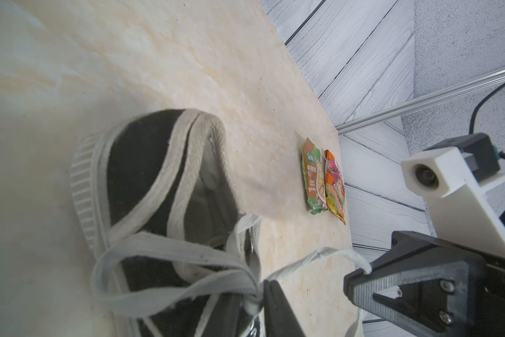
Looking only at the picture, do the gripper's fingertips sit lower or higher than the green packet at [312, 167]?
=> The gripper's fingertips are lower in the picture.
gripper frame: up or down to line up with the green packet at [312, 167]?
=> You'd move down.
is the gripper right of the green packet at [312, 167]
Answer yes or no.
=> no
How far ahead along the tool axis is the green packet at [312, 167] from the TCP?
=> About 12.2 inches along the axis.
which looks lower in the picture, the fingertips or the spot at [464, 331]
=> The spot at [464, 331] is lower in the picture.
